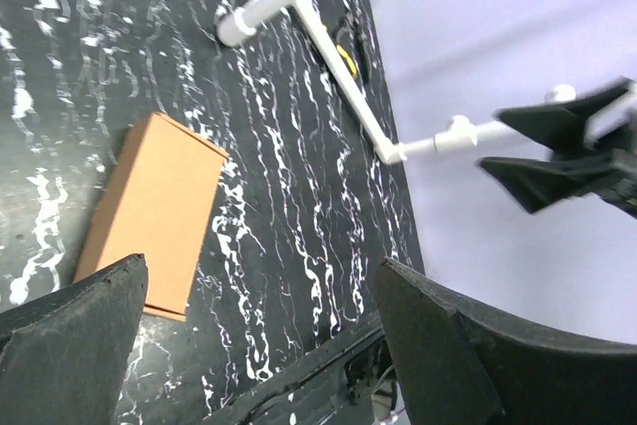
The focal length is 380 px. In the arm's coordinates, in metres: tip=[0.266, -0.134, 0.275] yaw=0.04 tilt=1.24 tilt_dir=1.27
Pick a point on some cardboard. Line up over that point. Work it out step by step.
Cardboard: pixel (151, 214)
Going straight down, the gripper lands at: (51, 282)
Error right in the picture ≈ 0.062 m
Error up in the picture ≈ 0.063 m
Picture right, in the arm's axes = (cos(yaw), sin(yaw)) = (cos(0.04), sin(0.04)) = (0.999, 0.040)
Picture up, in the arm's axes = (-sin(yaw), cos(yaw)) = (-0.040, 0.999)
Move = error right × picture right + error up × picture up = 0.062 × (0.999, 0.040) + 0.063 × (-0.040, 0.999) = (0.059, 0.065) m
Target = tip + move = (0.266, -0.134) + (0.059, 0.065) = (0.325, -0.069) m
Distance to move = √(0.059² + 0.065²) = 0.088 m
Lined up to begin with (within 0.02 m)? 0.088 ≥ 0.02, so no
